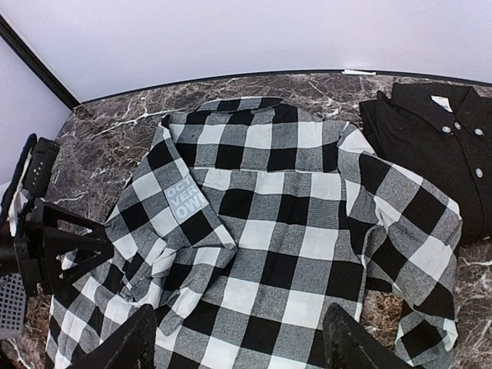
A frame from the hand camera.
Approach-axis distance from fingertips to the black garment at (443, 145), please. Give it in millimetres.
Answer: 197 millimetres
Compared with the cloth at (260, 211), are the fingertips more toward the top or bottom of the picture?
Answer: Bottom
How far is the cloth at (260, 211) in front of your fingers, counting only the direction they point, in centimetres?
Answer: 23.0 centimetres
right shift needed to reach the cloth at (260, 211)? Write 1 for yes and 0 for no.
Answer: 1
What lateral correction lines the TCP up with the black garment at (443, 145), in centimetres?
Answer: Right by 25.7 centimetres
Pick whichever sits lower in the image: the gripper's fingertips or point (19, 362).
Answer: Point (19, 362)
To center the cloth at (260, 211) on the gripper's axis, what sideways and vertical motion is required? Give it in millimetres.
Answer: Right by 26 millimetres and down by 90 millimetres
